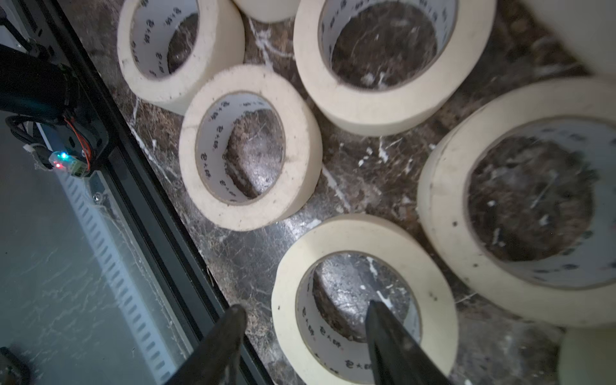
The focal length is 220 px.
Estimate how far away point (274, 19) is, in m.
0.185
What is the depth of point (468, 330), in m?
0.150
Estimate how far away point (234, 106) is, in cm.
18.0
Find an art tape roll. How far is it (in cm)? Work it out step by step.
Pixel: (150, 19)
Edges: (118, 57), (243, 57)
Apparent size = 243 − 118 = 125 px
Actual size ≈ 11.7 cm
Distance = focal length × actual size ÷ apparent size = 220 × 11.7 ÷ 125 = 20.6 cm
